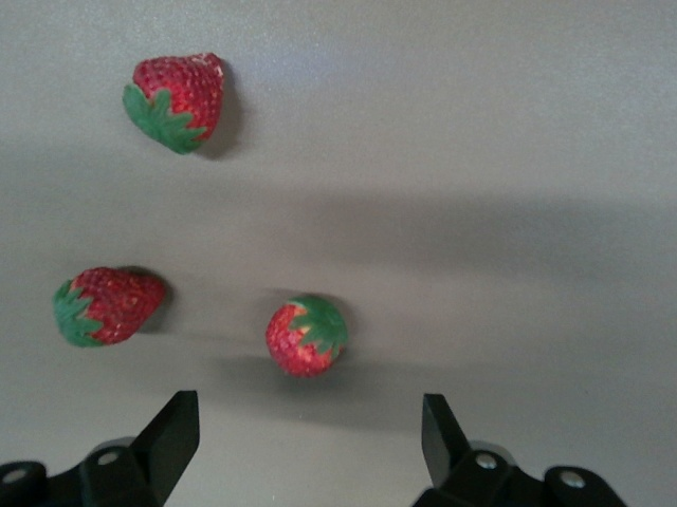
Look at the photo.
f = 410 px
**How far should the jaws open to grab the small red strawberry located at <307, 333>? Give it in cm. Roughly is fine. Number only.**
3

